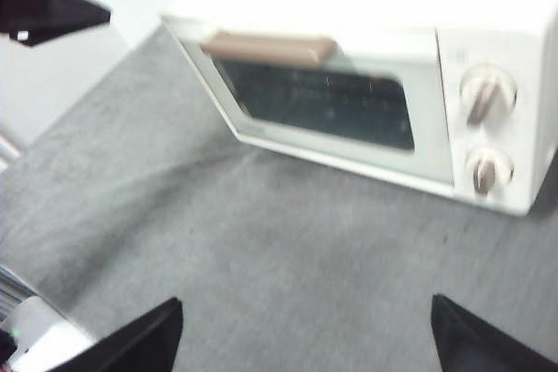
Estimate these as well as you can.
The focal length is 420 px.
* **remaining TCP advance to the handle @ 308,54 (inches):** 9.5
